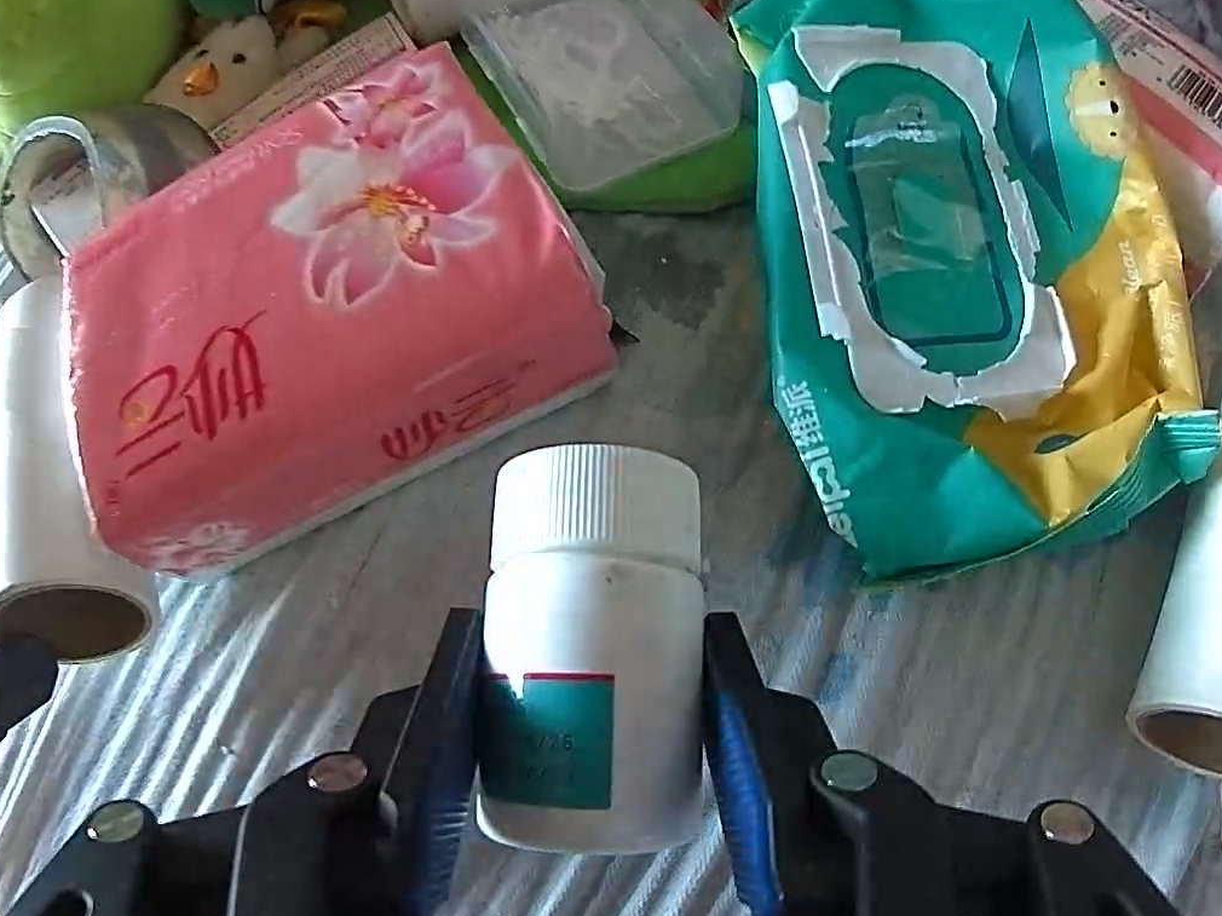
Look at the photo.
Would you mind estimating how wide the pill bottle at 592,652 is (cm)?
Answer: About 3.1 centimetres
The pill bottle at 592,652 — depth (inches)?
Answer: About 3.8 inches
